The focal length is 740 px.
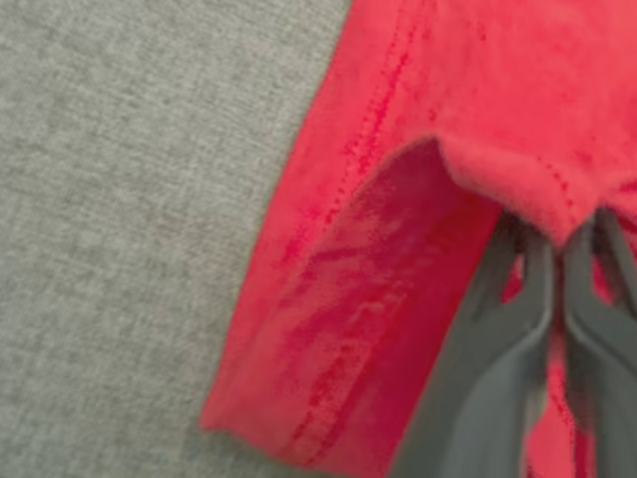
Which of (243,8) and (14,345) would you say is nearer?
(14,345)

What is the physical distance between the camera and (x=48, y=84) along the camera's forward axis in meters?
0.145

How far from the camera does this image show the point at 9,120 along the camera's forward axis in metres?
0.141

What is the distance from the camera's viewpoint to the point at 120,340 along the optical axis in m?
0.138

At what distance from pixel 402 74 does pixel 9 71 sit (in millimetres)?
77

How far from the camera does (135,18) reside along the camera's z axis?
0.155 metres

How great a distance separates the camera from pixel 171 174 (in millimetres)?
148

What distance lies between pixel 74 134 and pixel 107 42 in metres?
0.020

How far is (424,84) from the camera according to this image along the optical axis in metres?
0.172

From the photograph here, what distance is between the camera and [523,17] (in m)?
0.187

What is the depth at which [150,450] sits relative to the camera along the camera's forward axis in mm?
135

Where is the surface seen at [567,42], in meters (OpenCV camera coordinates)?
(0.067, -0.055, 0.192)

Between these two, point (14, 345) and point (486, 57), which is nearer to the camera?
point (14, 345)

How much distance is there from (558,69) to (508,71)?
1.8 cm

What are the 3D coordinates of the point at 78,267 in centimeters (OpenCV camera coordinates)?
(-3.8, 0.4, 13.8)

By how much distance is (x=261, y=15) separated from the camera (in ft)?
0.541

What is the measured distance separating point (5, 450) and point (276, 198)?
0.060 metres

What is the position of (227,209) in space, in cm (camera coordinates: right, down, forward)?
(-1.6, -0.6, 15.0)

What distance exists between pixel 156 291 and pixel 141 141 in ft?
0.092

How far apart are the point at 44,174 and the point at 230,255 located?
0.110 ft
